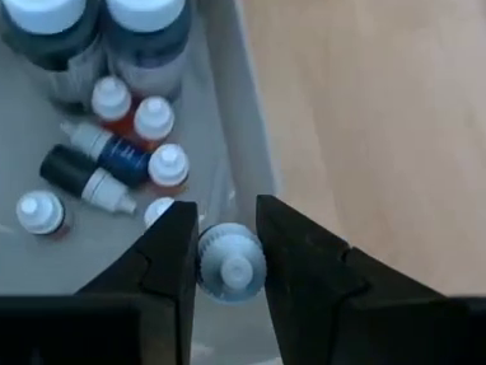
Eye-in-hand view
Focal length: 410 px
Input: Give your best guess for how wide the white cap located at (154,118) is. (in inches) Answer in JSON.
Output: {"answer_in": 0.7}
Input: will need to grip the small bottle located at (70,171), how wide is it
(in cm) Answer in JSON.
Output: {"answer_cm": 1.6}
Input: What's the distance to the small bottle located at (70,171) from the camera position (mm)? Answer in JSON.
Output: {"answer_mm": 191}
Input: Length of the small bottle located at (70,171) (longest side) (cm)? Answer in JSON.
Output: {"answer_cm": 4.7}
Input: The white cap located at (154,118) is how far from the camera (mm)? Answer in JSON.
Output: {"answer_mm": 178}
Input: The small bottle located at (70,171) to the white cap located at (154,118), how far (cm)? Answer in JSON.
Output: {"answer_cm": 4.8}
